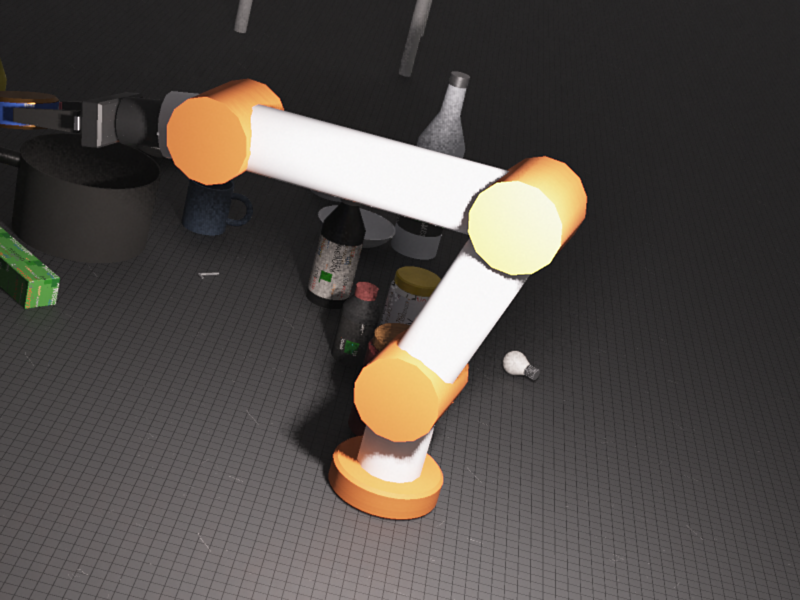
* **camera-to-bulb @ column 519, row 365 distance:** 7 feet
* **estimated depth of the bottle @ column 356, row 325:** 7 feet
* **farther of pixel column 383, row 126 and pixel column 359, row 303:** pixel column 383, row 126
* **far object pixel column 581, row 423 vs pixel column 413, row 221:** pixel column 413, row 221
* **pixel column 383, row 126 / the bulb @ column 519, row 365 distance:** 3 feet
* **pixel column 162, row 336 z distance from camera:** 6 feet
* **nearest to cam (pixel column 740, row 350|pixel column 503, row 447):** pixel column 503, row 447
